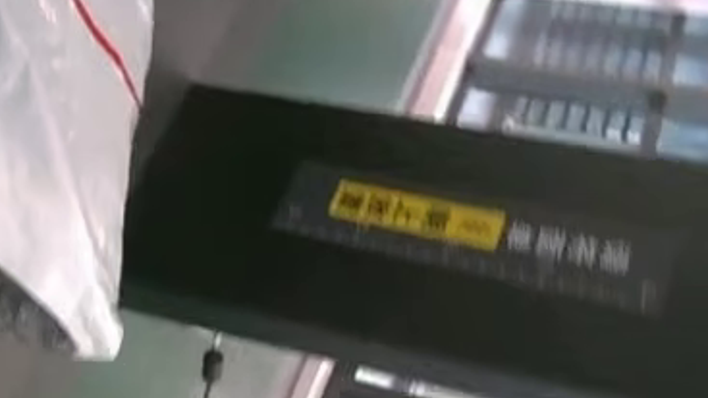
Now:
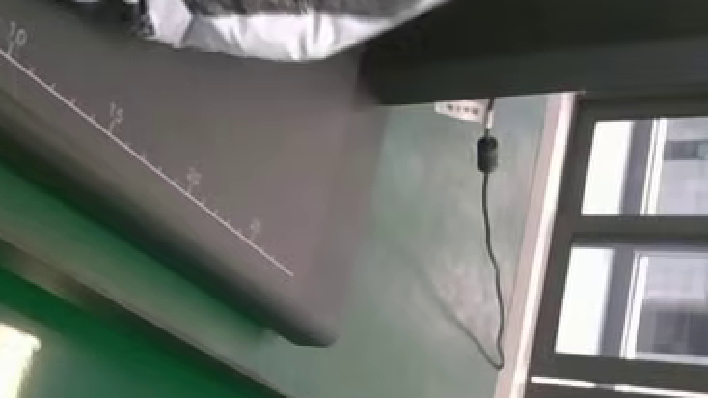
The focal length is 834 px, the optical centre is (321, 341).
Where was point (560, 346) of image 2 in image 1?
out of view
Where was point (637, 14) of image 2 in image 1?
[349, 306]
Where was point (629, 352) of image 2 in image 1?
out of view
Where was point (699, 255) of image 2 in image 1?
out of view
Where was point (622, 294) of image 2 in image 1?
out of view
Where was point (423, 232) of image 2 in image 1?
out of view
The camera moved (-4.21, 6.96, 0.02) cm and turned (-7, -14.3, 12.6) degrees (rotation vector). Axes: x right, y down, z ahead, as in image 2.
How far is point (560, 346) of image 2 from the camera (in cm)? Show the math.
Same point in image 1: out of view, so can't triangulate
Depth: about 272.9 cm
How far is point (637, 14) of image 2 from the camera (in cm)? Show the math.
Same point in image 1: (349, 306)
Lens distortion: small
With the camera's turn undone = (349, 306) rotated by (7, 14.3, -12.6) degrees = (543, 170)
Disparity in y = 170 - 14 = 156 px
Pixels from centre = 170 - 341 = -171 px
Depth = (focal length * move down - pixels from centre * move ahead) / disparity = (834 * 6.96 - (-171) * 0.02) / 156 = (5804.64 - (-3.42)) / 156 = 5808.06 / 156 = 37.2 cm
